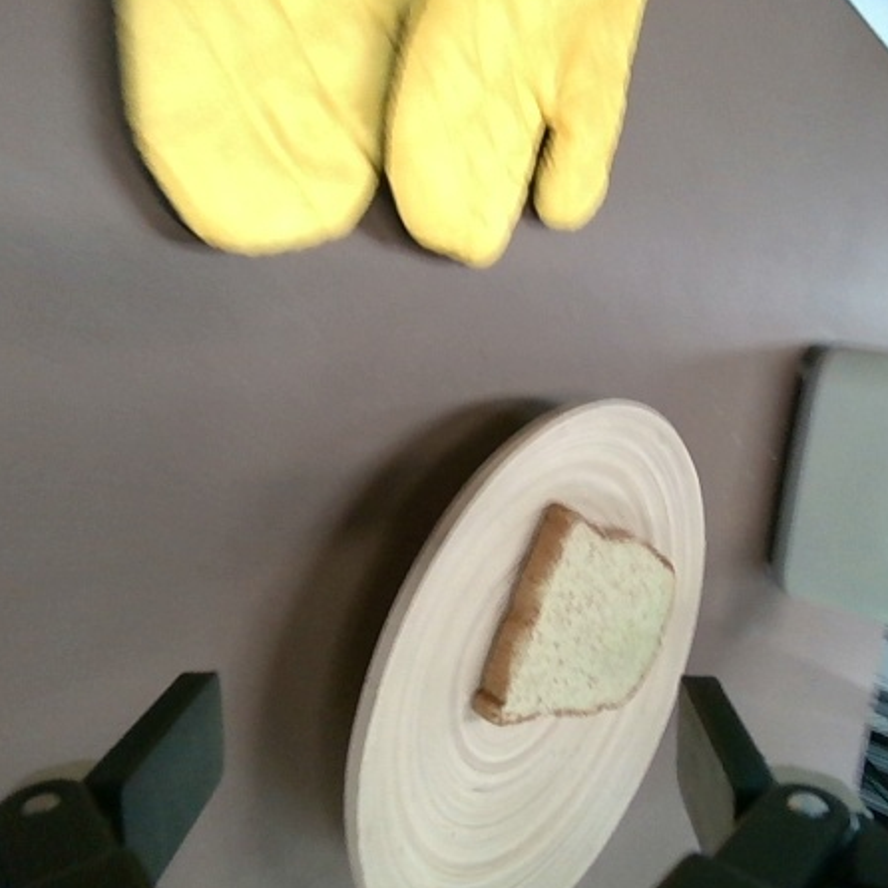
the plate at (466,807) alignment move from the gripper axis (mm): left by 5 / down by 136
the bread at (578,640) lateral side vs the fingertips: right
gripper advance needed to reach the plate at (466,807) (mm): 191
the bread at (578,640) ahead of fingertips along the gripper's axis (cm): 21.2
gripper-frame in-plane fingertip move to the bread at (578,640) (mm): right by 50 / down by 61
